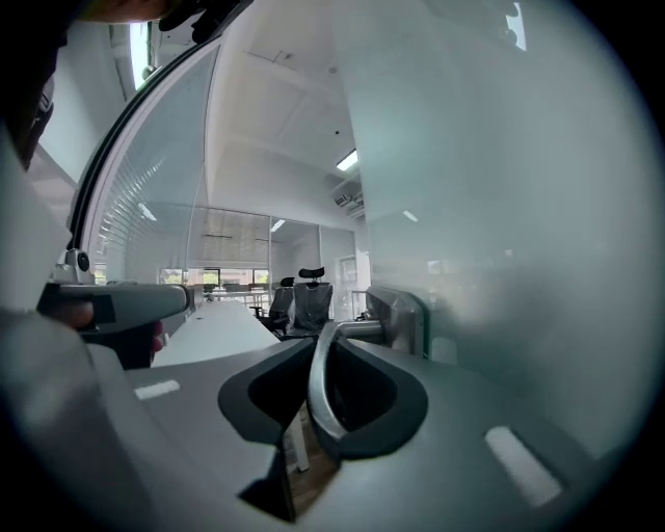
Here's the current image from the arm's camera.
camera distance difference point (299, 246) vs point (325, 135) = 3.2 ft
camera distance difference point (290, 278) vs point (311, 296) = 3.7 ft
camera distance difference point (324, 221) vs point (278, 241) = 2.1 ft
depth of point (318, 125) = 7.6 ft
